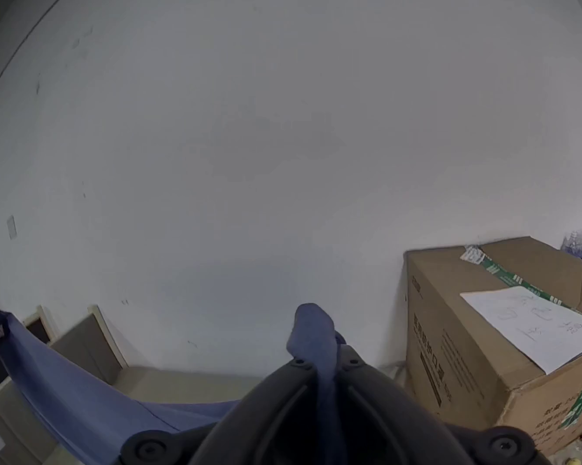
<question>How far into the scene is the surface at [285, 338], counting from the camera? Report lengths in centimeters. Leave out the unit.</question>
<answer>91</answer>
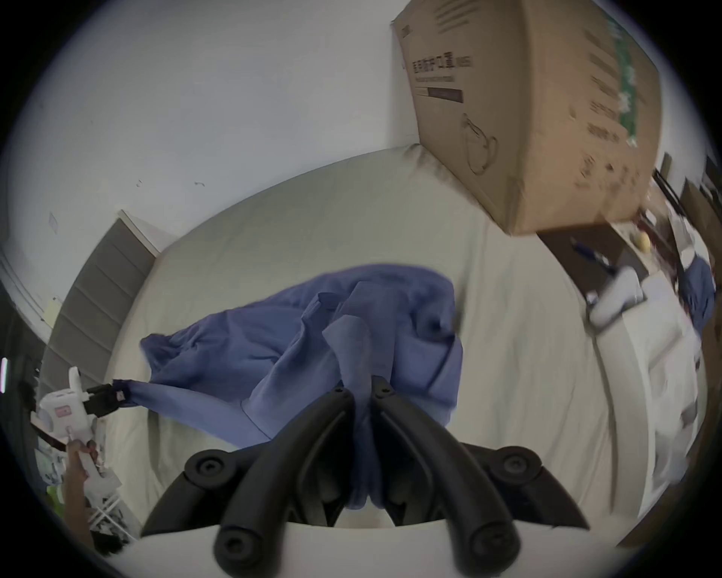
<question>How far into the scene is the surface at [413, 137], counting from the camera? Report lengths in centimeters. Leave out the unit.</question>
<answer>67</answer>
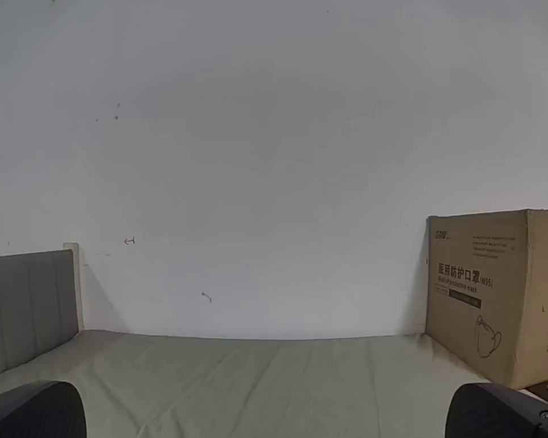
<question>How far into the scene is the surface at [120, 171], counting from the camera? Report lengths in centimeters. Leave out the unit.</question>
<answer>129</answer>
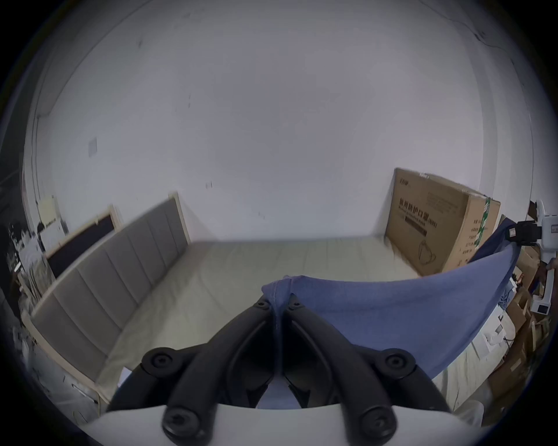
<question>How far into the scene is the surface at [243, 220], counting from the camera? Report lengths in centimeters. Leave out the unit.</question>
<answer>110</answer>
